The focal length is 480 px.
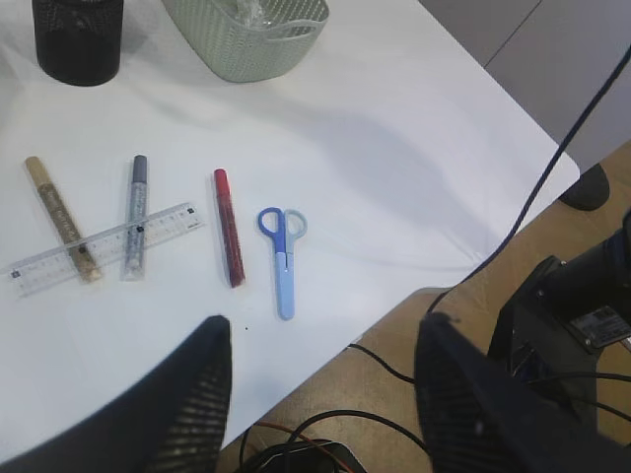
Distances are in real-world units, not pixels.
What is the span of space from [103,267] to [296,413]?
0.913m

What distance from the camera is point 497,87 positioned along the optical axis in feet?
2.725

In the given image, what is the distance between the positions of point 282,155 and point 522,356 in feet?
1.136

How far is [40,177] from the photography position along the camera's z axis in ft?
1.406

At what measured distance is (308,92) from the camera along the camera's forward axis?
64.1 cm

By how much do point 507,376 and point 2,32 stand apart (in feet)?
1.971

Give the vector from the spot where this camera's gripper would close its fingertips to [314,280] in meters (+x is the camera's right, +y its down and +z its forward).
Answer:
(-0.005, 0.028, 0.368)

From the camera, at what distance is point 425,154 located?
26.10 inches

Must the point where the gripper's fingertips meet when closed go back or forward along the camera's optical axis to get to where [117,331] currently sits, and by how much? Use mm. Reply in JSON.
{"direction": "forward", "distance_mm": 272}

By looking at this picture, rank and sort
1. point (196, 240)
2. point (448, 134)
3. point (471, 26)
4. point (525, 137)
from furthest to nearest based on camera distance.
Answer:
point (471, 26), point (525, 137), point (448, 134), point (196, 240)

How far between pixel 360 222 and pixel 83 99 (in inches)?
12.60

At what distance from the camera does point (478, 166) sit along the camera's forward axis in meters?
0.695

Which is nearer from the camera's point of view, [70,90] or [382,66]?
[70,90]

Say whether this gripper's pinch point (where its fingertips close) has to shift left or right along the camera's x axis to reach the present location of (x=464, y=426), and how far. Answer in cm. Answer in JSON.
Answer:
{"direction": "right", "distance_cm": 2.4}

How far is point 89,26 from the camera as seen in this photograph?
45.2cm

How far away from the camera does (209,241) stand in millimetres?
467

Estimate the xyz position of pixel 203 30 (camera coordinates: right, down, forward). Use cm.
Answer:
(-12.9, -21.9, 55.9)

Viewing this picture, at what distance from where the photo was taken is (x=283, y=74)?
0.637 metres

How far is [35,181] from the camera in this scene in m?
0.427

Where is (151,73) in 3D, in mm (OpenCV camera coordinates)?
(-188, -168, 557)

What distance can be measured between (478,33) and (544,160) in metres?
0.805

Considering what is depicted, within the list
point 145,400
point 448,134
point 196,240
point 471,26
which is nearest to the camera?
point 145,400

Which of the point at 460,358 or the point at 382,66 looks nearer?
the point at 460,358

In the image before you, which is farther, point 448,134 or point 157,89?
point 448,134

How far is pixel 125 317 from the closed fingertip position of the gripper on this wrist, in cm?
32.5

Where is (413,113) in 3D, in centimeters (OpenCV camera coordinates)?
(14.0, -15.5, 70.3)

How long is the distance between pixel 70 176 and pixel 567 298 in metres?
0.533
